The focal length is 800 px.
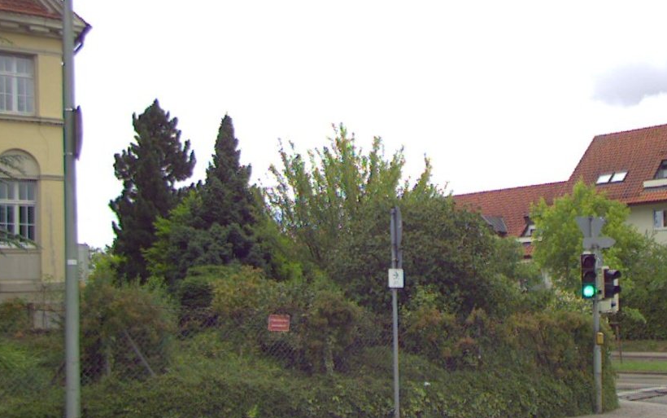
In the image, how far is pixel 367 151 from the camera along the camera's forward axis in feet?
59.0

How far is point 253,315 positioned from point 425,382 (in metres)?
2.77

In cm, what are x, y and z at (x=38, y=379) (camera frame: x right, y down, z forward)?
(-355, 197, 971)

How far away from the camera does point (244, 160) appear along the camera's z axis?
2169 cm

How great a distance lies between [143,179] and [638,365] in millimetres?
19550

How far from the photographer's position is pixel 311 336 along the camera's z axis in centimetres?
1066

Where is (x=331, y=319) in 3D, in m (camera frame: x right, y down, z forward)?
(-0.02, 1.44, 10.83)

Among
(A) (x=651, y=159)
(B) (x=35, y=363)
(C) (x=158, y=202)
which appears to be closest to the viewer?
(B) (x=35, y=363)

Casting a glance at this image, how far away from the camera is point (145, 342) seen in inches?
418

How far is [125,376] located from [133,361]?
2.91 feet

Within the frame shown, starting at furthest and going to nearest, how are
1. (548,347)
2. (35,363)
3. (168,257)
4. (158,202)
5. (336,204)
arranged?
1. (158,202)
2. (168,257)
3. (336,204)
4. (548,347)
5. (35,363)

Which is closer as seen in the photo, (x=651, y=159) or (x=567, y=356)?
(x=567, y=356)

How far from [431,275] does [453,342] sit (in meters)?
1.18

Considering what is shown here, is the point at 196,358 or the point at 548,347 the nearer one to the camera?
the point at 196,358

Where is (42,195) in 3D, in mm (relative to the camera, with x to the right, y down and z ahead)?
(-7841, -287, 22340)

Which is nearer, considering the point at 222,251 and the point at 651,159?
the point at 222,251

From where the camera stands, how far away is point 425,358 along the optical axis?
12.3m

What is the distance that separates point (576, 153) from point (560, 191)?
30.5ft

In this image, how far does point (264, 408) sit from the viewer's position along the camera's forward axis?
1009 centimetres

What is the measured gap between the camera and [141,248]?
74.3 ft

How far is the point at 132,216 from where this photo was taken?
76.2 ft

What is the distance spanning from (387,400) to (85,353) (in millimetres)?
4102

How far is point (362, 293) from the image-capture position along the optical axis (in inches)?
527
